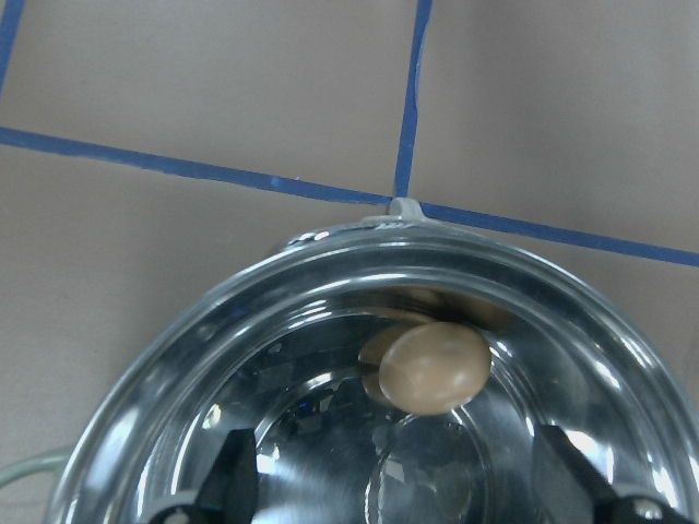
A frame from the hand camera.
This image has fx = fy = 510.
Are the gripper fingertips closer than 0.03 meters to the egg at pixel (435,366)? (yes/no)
no

